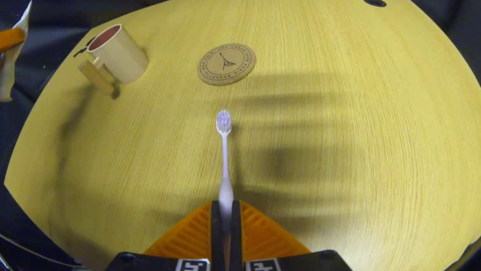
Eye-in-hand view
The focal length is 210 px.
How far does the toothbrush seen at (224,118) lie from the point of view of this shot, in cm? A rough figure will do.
The depth is 20 cm.

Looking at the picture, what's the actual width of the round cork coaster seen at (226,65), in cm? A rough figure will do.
I'd put it at 9 cm.

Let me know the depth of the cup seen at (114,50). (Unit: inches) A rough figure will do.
Depth: 12 in.

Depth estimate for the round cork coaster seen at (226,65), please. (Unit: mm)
About 304 mm.

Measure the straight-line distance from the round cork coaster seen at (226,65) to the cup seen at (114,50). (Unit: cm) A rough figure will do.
About 19 cm, straight-line.

